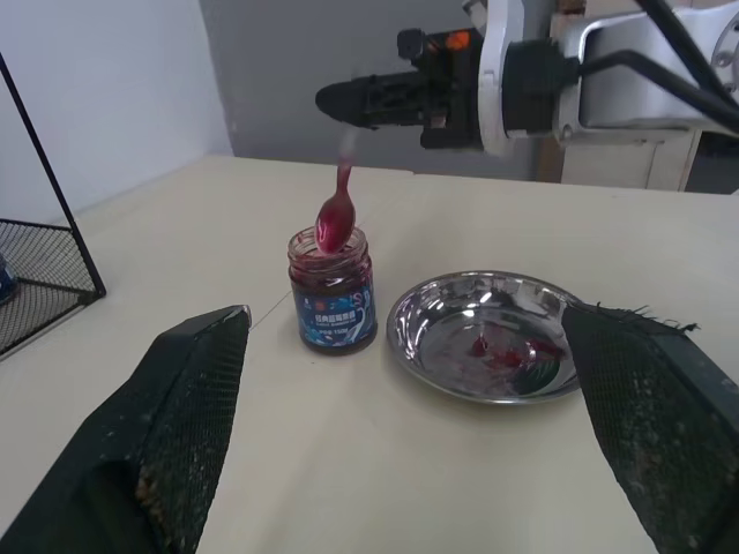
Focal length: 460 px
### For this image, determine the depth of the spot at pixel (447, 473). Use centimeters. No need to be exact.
around 24 cm

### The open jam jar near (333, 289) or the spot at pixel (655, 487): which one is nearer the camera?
the spot at pixel (655, 487)

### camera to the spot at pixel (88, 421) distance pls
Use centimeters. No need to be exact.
around 6 cm

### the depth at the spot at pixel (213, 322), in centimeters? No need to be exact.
around 8 cm

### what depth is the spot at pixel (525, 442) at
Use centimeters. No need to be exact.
around 25 cm

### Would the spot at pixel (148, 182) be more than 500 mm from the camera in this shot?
yes

